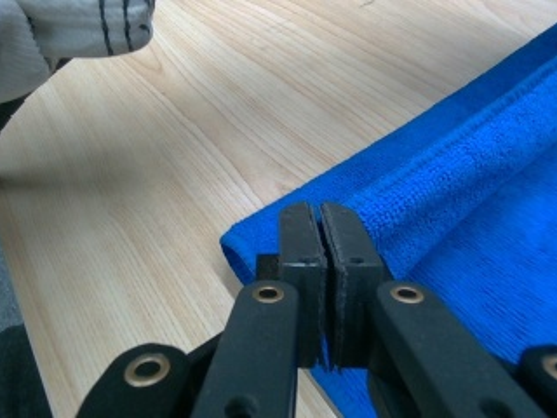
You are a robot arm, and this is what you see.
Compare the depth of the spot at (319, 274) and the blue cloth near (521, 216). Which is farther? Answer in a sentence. Looking at the spot at (319, 274) and the blue cloth near (521, 216), the one further back is the blue cloth near (521, 216).
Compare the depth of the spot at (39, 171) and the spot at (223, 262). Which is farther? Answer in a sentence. Looking at the spot at (39, 171) and the spot at (223, 262), the one further back is the spot at (39, 171).
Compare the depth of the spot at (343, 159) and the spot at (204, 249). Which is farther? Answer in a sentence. Looking at the spot at (343, 159) and the spot at (204, 249), the one further back is the spot at (343, 159).
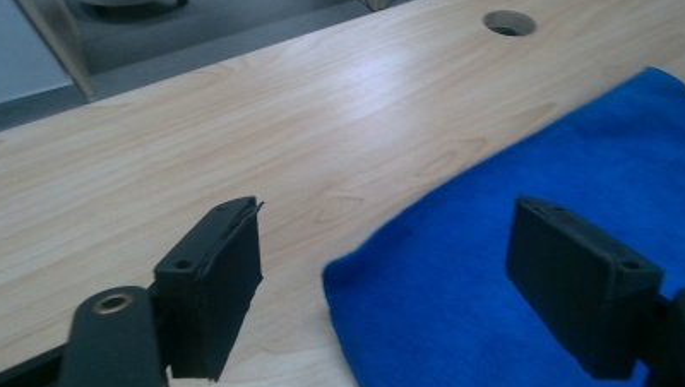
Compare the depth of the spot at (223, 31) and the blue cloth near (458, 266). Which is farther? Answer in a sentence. Looking at the spot at (223, 31) and the blue cloth near (458, 266), the one further back is the spot at (223, 31).
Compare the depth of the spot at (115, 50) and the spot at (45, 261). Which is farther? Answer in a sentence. Looking at the spot at (115, 50) and the spot at (45, 261), the one further back is the spot at (115, 50).
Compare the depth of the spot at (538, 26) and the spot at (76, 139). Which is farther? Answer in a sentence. Looking at the spot at (538, 26) and the spot at (76, 139), the one further back is the spot at (538, 26).
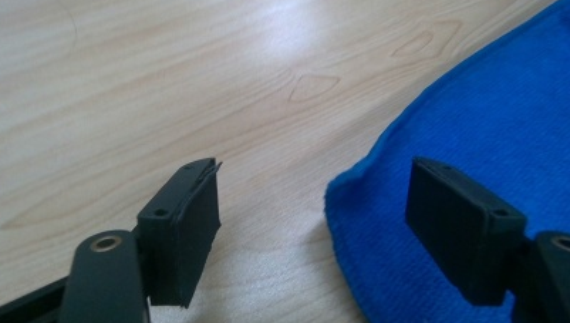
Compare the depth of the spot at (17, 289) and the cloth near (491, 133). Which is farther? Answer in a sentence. Looking at the spot at (17, 289) and the cloth near (491, 133), the one further back is the cloth near (491, 133).
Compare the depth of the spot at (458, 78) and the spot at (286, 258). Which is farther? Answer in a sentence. Looking at the spot at (458, 78) and the spot at (286, 258), the one further back is the spot at (458, 78).
